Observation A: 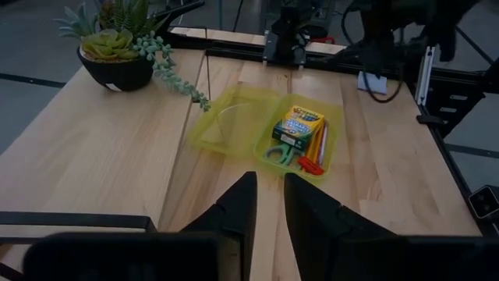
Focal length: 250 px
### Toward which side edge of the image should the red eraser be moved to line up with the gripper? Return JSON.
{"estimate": "left"}

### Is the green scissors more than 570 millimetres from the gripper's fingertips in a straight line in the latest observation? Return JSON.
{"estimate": false}

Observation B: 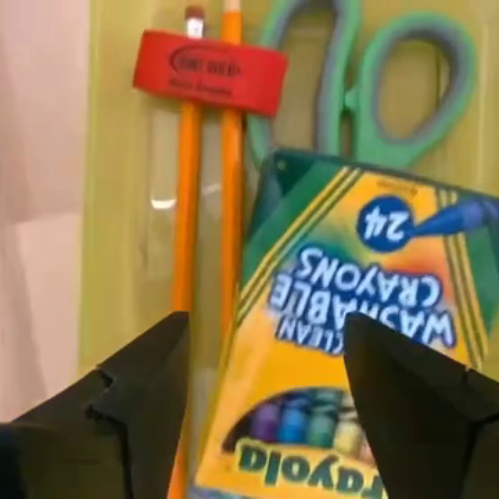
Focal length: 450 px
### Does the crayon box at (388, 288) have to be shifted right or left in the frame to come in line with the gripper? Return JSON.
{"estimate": "left"}

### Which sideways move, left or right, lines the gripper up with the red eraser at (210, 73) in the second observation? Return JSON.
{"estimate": "left"}

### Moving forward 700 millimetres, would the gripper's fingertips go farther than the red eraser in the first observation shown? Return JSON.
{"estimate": true}

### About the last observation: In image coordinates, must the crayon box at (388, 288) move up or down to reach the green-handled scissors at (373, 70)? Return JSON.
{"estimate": "up"}

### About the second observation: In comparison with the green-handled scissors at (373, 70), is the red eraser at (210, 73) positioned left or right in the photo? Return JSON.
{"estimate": "left"}

